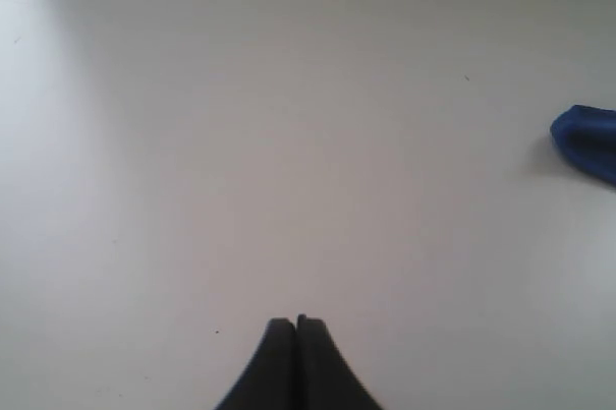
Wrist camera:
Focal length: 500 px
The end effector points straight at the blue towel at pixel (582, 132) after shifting 18.3 cm to the right and 1.3 cm up.
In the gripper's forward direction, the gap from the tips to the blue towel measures 21.7 cm.
